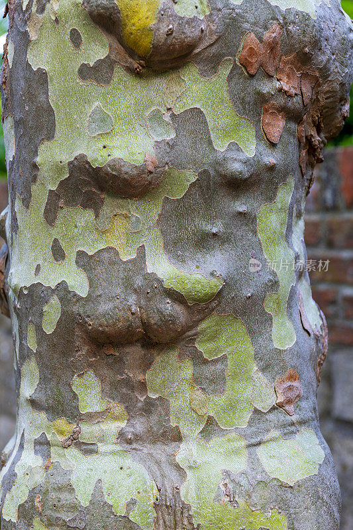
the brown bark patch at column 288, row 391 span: 5.6 cm
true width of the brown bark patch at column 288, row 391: 3.4 cm
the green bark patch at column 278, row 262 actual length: 20.5 cm
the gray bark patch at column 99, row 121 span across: 3.1 cm
